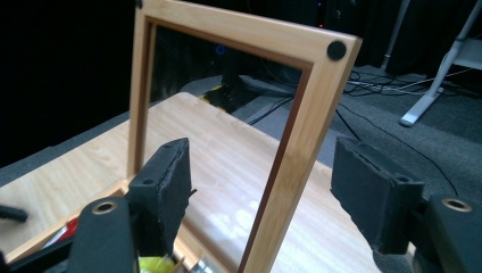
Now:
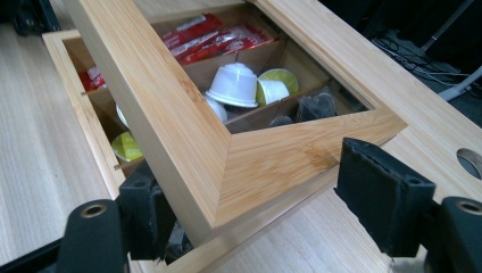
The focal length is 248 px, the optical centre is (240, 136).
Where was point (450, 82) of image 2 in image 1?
[422, 90]
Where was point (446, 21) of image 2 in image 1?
[390, 40]
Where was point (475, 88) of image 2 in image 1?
[448, 86]
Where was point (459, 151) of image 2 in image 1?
hidden
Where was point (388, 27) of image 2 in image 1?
hidden
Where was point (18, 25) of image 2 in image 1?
out of view
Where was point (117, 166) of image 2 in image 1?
out of view
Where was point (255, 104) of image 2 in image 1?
out of view
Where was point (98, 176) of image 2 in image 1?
out of view
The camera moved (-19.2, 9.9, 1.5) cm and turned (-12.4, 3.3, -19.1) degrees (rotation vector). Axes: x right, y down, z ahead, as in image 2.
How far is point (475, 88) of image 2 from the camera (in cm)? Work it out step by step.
Same point in image 1: (448, 86)
Lens distortion: small
With the camera's turn undone = (448, 86) rotated by (12.4, -3.3, 19.1) degrees = (445, 102)
Shift in x = 445 - 475 = -30 px
Pixels from centre = 445 - 240 = 205 px
Depth = (focal length · move right - pixels from centre · move ahead) / shift = (248 · (-19.2) - 205 · 1.5) / (-30) = (-4761.6 - 307.5) / (-30) = -5069.1 / (-30) = 169.0 cm
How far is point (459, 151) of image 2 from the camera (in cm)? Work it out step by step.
Same point in image 1: hidden, so can't triangulate
Depth by eye ≈ 34.8 cm
